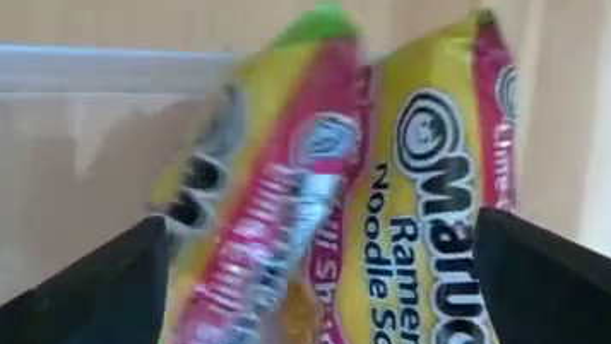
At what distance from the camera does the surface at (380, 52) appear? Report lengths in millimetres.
about 252 millimetres

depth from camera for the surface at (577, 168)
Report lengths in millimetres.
about 312 millimetres

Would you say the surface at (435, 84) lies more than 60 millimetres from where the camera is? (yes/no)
yes

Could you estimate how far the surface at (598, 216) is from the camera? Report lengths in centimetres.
about 32.0 centimetres

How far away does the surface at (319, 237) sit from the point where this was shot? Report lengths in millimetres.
about 166 millimetres

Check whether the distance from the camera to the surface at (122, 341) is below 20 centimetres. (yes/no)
yes

